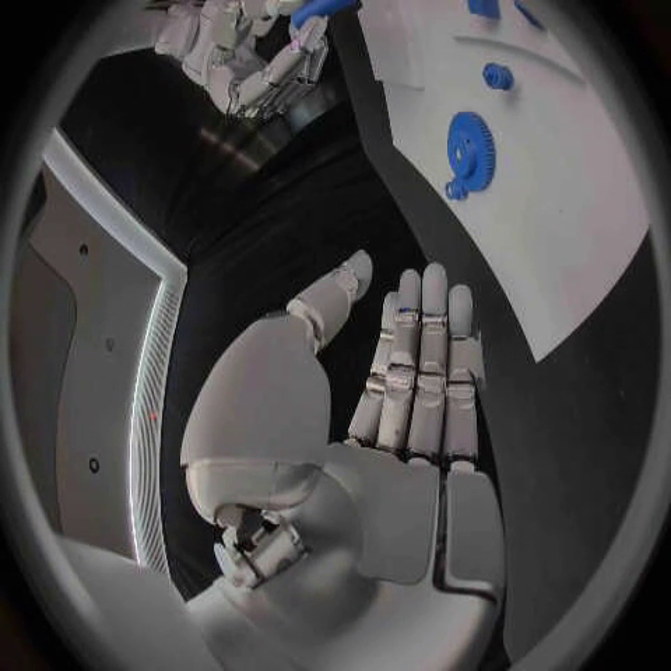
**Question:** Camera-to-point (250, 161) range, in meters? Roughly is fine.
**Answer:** 0.92 m

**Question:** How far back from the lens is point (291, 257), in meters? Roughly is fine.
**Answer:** 0.91 m

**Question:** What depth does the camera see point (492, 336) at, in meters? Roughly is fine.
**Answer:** 0.19 m

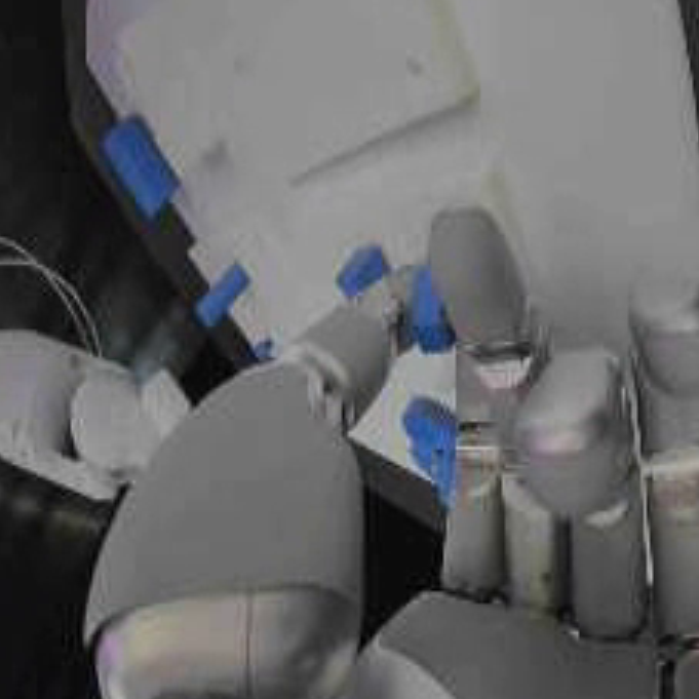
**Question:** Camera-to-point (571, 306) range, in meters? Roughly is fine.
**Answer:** 0.12 m

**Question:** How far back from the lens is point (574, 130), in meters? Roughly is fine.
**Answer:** 0.08 m

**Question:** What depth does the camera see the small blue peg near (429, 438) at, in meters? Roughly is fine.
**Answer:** 0.22 m

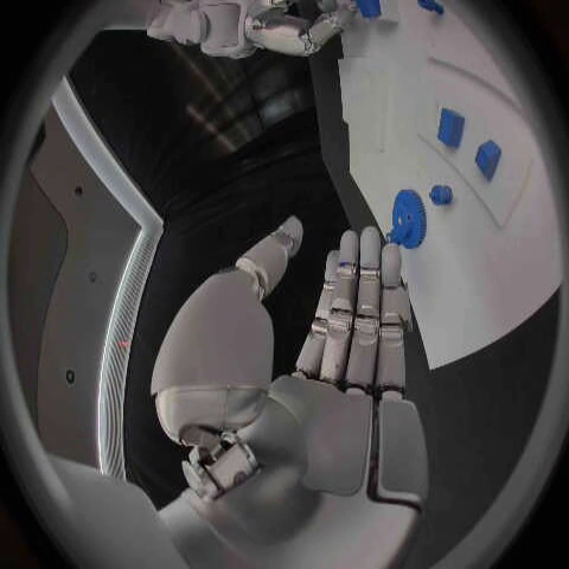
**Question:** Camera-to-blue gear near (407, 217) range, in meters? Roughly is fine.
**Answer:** 0.15 m

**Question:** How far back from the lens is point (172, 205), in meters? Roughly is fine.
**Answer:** 1.34 m

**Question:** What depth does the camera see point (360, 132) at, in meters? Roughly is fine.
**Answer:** 0.22 m

